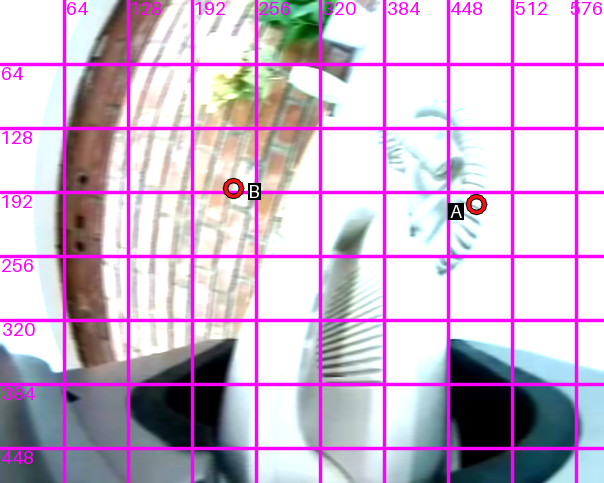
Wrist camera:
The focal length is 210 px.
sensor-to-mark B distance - 53.0 centimeters
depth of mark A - 9.4 centimeters
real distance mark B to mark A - 52.4 centimeters
